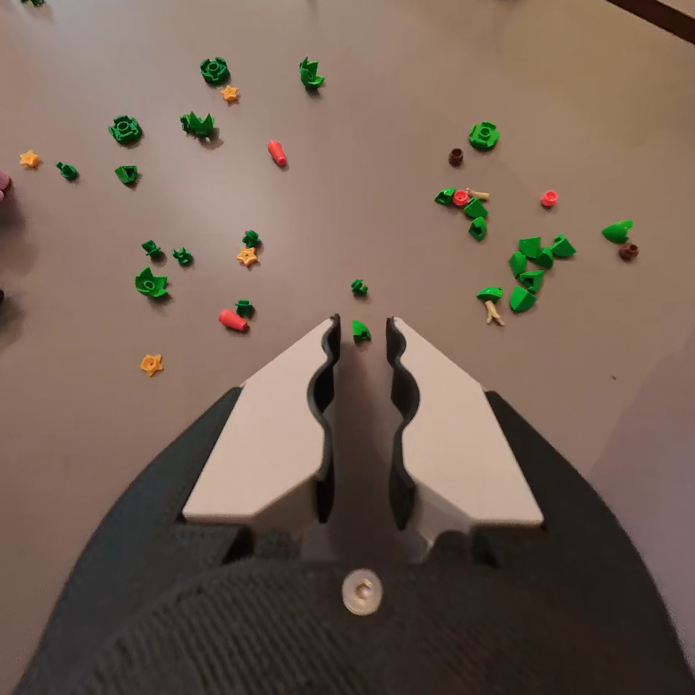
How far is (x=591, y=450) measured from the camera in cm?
13.9

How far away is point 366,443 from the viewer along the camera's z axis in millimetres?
147

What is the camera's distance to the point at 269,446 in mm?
78

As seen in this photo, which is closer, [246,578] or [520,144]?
[246,578]

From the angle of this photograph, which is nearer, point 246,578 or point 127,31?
point 246,578

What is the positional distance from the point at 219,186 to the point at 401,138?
0.103m

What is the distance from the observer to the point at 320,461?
0.074 m

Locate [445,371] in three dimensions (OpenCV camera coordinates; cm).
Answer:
(2.9, 0.7, 9.9)

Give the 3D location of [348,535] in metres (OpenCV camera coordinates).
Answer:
(0.001, 0.075, 0.138)

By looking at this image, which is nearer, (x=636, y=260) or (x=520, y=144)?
(x=636, y=260)

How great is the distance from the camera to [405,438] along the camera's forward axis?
0.257 feet

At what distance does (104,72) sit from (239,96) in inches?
3.44

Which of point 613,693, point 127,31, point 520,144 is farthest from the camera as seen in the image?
point 127,31

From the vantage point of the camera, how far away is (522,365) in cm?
15.2

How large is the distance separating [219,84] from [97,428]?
20.3cm

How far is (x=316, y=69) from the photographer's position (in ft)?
0.673

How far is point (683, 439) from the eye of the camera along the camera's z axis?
0.137 meters

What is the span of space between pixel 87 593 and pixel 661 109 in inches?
11.96

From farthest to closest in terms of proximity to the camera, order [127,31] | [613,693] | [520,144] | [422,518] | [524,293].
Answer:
1. [127,31]
2. [520,144]
3. [524,293]
4. [422,518]
5. [613,693]

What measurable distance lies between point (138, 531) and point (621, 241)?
0.215 metres

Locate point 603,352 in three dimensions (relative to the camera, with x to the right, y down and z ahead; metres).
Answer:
(0.116, 0.002, 0.150)

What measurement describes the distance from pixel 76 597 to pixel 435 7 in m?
0.319

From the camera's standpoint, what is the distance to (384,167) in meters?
0.188
